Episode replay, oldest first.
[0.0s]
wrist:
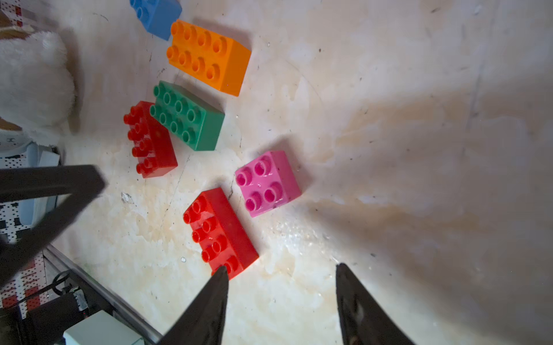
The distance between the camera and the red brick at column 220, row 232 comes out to 15.0 cm.
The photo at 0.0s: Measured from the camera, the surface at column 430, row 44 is 9.3 cm away.
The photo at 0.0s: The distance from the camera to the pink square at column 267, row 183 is 12.1 cm.
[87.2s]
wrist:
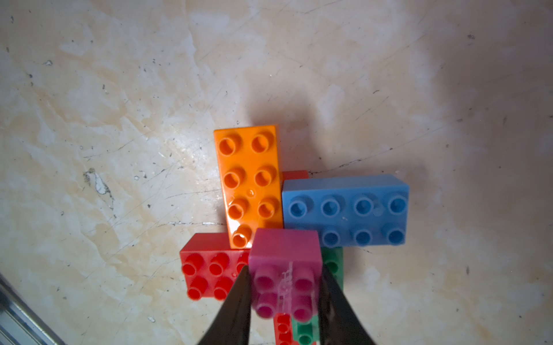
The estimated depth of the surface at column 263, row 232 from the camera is 9.8 cm.
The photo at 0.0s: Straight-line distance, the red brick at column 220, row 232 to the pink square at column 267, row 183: 6.1 cm.
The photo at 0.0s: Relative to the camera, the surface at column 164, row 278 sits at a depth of 22.9 cm.
